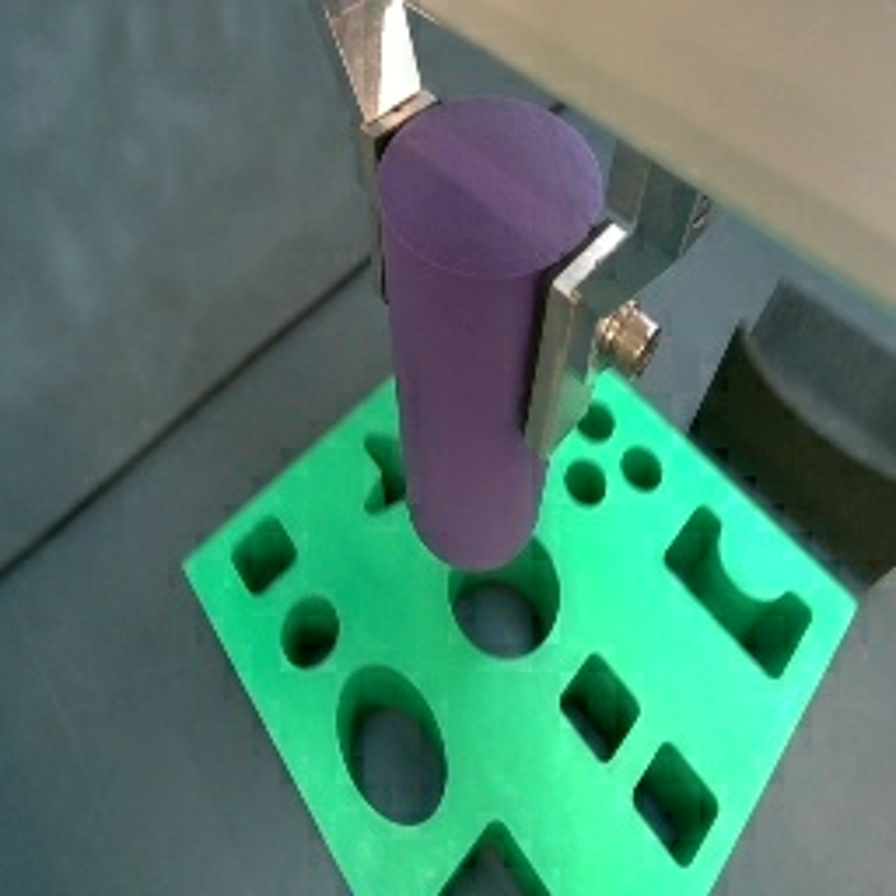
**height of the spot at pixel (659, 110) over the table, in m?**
0.255

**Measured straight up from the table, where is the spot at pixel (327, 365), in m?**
0.000

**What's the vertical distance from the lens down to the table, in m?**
0.289

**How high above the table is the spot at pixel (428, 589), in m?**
0.048

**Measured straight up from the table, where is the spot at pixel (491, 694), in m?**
0.048

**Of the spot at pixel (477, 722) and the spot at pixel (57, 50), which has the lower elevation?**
spot at pixel (477, 722)

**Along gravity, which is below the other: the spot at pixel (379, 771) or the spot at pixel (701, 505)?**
spot at pixel (379, 771)

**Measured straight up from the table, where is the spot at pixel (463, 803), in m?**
0.048

